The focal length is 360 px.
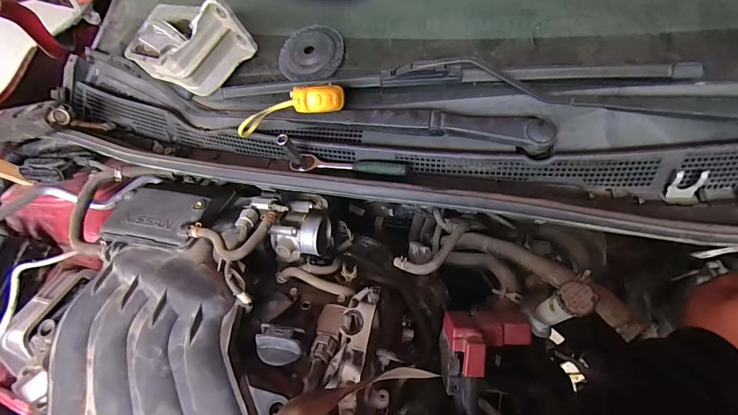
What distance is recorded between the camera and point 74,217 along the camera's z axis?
1.742ft

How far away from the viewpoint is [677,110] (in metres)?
0.40

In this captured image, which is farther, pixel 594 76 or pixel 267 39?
pixel 267 39

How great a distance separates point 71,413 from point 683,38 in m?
0.86

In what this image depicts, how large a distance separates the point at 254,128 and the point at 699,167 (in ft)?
1.75

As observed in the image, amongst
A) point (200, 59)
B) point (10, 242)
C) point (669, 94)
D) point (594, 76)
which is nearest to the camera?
point (669, 94)

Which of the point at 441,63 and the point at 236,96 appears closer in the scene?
the point at 441,63

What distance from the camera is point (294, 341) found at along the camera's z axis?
0.42 meters

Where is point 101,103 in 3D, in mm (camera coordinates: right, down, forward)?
(-466, -181, 627)

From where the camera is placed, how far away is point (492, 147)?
44.2cm

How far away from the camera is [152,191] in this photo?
0.54 m

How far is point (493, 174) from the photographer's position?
16.98 inches

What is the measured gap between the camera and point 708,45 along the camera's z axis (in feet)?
1.46

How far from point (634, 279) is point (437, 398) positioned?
44.9cm

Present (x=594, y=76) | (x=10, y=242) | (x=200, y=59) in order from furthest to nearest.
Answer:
(x=10, y=242) > (x=200, y=59) > (x=594, y=76)

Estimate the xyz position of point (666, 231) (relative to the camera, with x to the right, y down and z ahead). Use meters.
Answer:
(0.289, 0.024, 0.350)

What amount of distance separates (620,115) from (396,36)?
310 mm

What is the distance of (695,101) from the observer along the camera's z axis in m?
0.39

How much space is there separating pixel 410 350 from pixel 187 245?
0.34m

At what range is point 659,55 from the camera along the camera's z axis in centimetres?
44.4

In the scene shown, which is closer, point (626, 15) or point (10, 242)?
point (626, 15)

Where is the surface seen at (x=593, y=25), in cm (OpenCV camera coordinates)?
(29.4, -24.0, 47.3)

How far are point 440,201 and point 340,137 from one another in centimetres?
17.3
